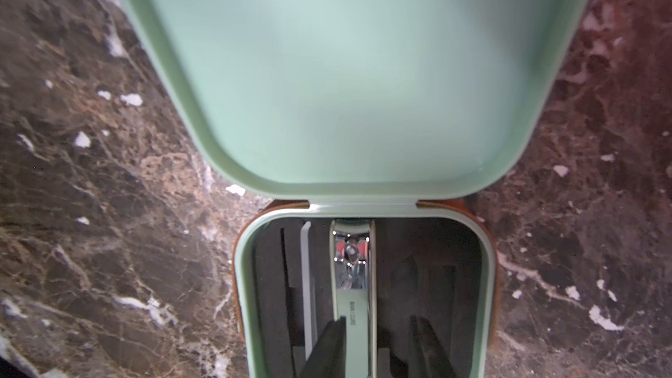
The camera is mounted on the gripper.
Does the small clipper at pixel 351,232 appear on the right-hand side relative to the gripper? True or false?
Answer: False.
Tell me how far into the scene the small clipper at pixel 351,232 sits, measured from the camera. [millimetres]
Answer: 114mm.
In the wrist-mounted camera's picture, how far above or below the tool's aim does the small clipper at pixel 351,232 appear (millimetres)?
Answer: Up: 18mm.
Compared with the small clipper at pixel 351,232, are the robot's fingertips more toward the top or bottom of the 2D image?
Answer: Bottom.
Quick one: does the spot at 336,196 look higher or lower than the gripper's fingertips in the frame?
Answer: Higher.
